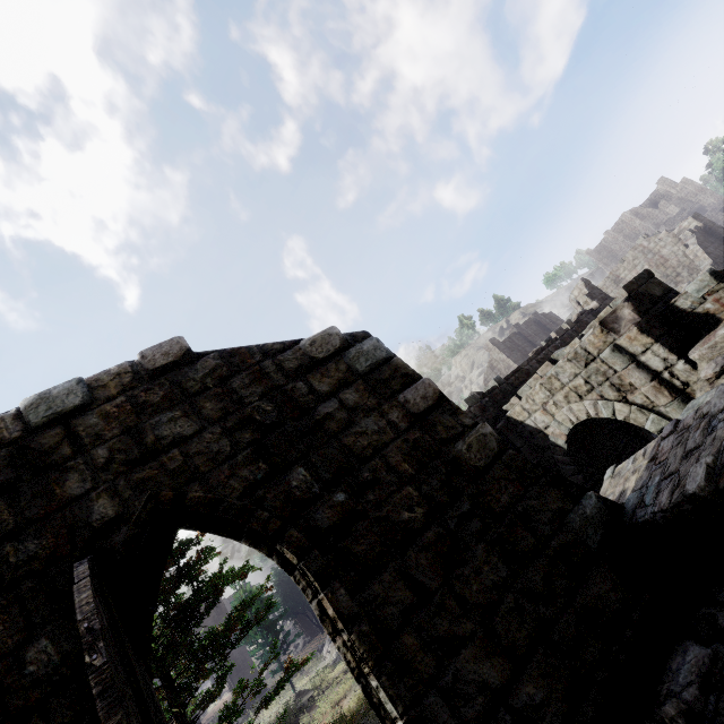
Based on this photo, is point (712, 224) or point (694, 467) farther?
point (712, 224)

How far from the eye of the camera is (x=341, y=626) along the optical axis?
3387mm

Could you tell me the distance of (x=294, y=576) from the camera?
12.2ft

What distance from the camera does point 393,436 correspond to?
4.48m

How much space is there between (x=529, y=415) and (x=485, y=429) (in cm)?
696

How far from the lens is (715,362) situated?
6.15 metres

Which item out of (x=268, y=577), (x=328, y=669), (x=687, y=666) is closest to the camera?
(x=687, y=666)

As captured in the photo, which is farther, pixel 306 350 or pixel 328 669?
pixel 328 669

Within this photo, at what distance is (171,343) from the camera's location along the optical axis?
473cm

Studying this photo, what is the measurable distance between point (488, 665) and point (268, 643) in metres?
28.9

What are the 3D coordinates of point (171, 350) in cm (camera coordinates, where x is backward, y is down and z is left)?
(-468, -15, 247)

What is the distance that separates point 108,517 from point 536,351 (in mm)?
14332

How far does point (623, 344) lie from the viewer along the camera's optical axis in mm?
7652

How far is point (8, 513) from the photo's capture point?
350cm

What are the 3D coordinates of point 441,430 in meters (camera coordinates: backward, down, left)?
(-4.61, 0.87, -1.01)

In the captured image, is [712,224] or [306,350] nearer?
[306,350]

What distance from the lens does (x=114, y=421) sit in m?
4.13

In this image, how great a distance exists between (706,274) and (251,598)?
13407 mm

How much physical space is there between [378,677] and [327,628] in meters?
0.61

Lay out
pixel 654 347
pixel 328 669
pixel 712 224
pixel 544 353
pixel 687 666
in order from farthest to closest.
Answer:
1. pixel 712 224
2. pixel 328 669
3. pixel 544 353
4. pixel 654 347
5. pixel 687 666

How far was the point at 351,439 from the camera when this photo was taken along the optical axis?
14.4ft

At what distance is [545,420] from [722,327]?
4653 mm

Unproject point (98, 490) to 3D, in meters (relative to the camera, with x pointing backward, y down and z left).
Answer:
(-3.71, 1.32, 2.70)
